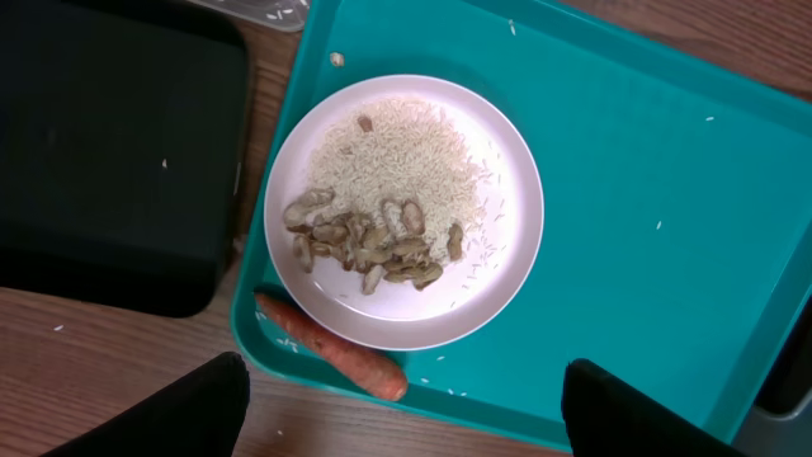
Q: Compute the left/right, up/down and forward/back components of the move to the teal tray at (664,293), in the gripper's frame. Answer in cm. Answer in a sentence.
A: The fingertips will meet the teal tray at (664,293) after a gripper-frame move of 20.3 centimeters right, 11.4 centimeters down and 19.6 centimeters forward.
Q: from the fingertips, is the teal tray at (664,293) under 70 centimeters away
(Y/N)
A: Y
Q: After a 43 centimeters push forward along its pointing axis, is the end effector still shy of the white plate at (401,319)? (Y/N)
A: N
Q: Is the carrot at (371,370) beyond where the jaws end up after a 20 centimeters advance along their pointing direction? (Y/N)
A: N
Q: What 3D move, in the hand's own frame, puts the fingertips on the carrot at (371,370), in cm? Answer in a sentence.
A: The fingertips will meet the carrot at (371,370) after a gripper-frame move of 2.5 centimeters left, 14.5 centimeters down and 14.8 centimeters forward.
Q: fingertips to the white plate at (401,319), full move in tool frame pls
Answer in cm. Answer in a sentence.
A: Using the gripper's own axes, the move from the fingertips to the white plate at (401,319) is 0.3 centimeters left, 12.3 centimeters down and 17.6 centimeters forward.
